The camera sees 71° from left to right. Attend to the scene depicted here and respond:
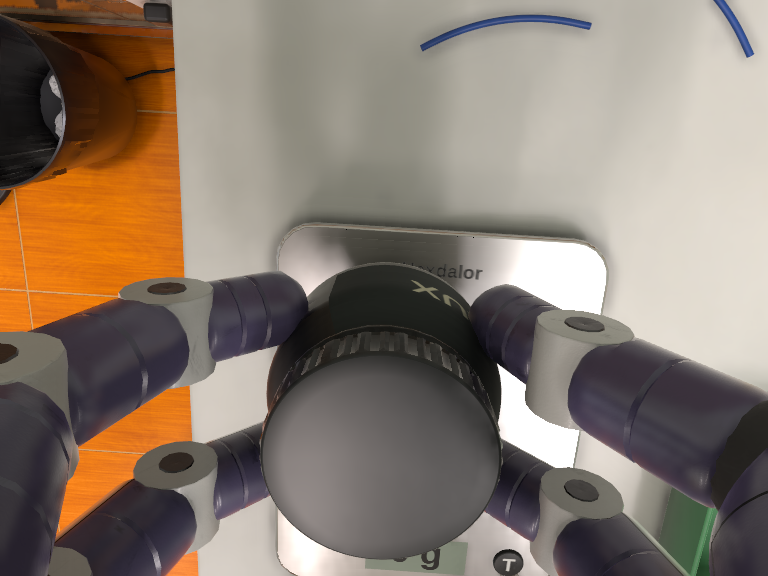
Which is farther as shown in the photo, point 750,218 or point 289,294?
point 750,218

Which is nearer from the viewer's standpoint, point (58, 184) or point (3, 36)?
point (3, 36)

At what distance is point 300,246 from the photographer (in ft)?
0.897

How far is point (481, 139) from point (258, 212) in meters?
0.122

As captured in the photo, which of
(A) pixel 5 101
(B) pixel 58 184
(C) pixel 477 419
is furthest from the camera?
(B) pixel 58 184

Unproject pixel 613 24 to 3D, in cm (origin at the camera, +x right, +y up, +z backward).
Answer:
(10.9, 12.5, -25.7)

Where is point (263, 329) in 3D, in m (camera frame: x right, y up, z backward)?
(-0.038, -0.013, -0.170)

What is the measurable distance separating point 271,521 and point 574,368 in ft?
0.873

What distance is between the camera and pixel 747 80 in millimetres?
263

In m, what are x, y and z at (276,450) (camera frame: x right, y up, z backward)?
(-0.031, -0.046, -0.154)

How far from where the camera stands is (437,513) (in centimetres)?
16.0

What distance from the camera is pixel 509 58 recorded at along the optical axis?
0.263 meters

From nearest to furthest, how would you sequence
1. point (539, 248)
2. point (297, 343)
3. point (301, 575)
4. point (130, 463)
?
point (297, 343) < point (539, 248) < point (301, 575) < point (130, 463)

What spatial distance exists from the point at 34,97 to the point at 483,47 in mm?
1092

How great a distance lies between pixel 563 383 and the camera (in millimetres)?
144

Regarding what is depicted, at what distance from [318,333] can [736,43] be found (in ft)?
0.804

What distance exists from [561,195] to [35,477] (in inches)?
10.09

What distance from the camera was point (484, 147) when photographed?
0.275 meters

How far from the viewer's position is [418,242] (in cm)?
27.1

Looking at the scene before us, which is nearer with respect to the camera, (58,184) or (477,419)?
(477,419)

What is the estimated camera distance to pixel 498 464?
0.154 m

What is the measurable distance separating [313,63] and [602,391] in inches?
8.27

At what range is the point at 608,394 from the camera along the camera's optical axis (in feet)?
0.425
